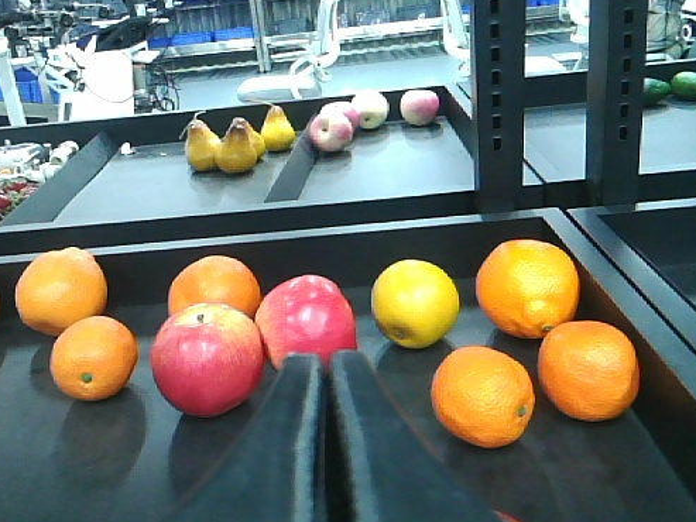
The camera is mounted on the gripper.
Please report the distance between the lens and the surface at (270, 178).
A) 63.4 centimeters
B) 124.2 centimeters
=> B
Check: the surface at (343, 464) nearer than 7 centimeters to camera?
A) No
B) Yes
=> A
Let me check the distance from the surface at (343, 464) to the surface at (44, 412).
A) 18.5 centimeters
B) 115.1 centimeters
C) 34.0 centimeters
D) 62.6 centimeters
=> D
